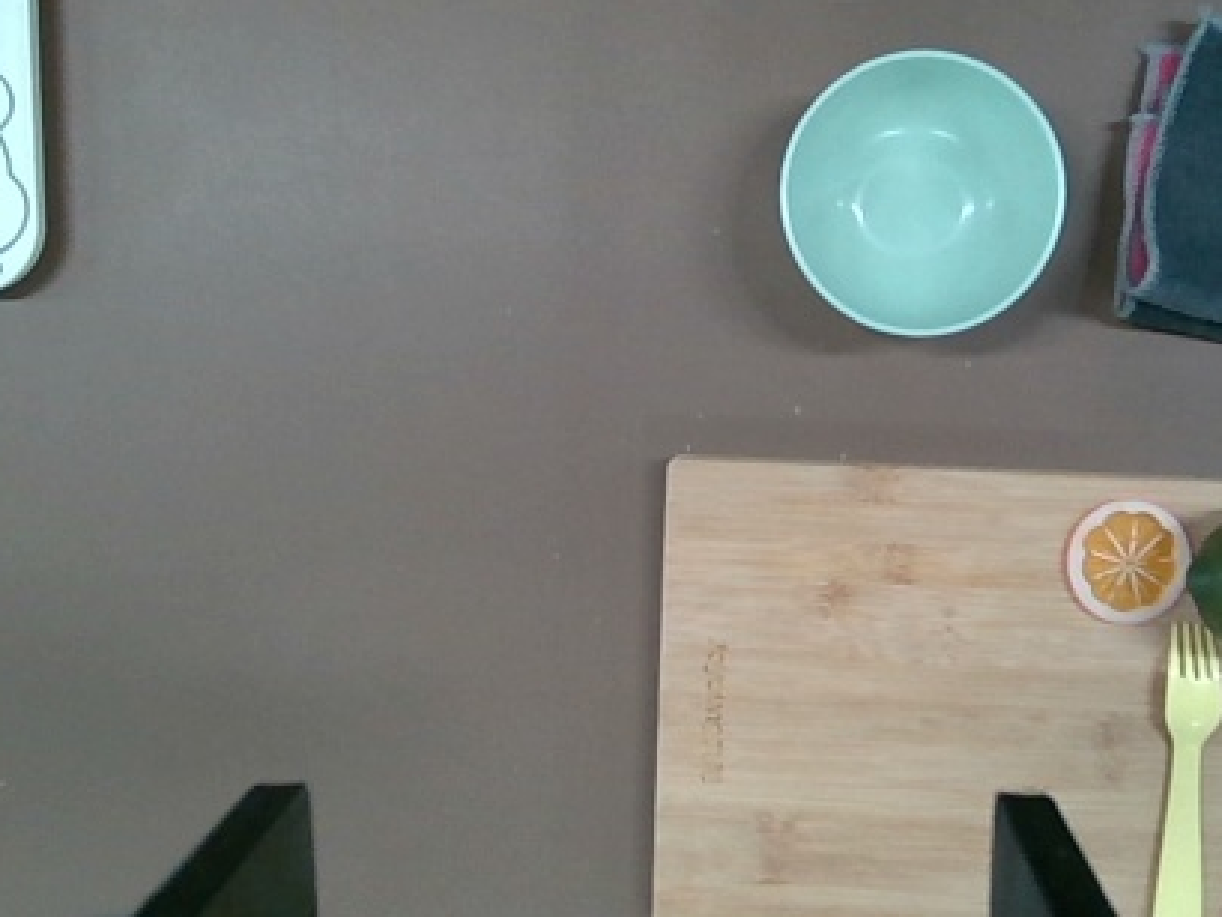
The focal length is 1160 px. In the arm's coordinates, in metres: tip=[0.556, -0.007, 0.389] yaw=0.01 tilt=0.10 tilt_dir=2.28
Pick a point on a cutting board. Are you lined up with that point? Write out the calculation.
Cutting board: at (882, 661)
Spot straight below the gripper: (760, 492)
Gap right in the picture ≈ 0.056 m
Gap up in the picture ≈ -0.081 m
Picture right, in the arm's axes = (cos(yaw), sin(yaw)) = (cos(0.01), sin(0.01)) = (1.000, 0.010)
Picture up, in the arm's axes = (-sin(yaw), cos(yaw)) = (-0.010, 1.000)
Move = gap right × picture right + gap up × picture up = 0.056 × (1.000, 0.010) + (-0.081) × (-0.010, 1.000) = (0.057, -0.080) m
Goal = tip + move = (0.556, -0.007) + (0.057, -0.080) = (0.613, -0.087) m
Distance to move = √(0.057² + (-0.080)²) = 0.098 m
Lined up (within 0.02 m)? 0.098 ≥ 0.02, so no
